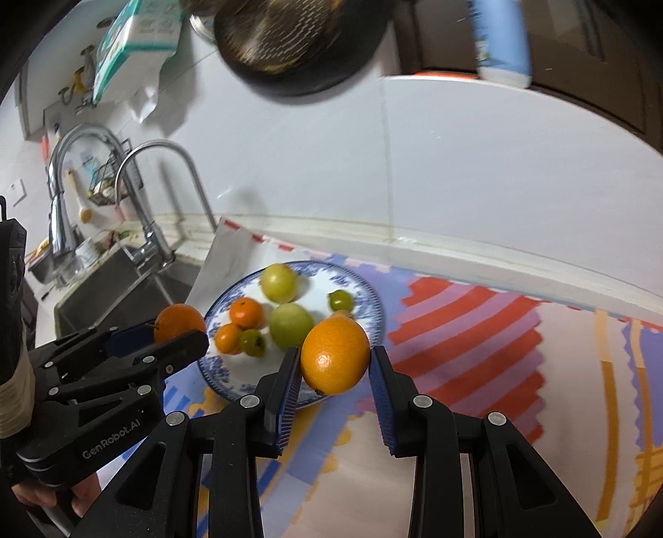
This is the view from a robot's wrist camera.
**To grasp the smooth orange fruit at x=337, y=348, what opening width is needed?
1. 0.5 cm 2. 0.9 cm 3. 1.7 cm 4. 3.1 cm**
4.

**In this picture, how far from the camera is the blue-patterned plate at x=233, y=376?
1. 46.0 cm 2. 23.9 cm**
2.

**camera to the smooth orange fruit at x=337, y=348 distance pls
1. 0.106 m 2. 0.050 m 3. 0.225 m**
1.

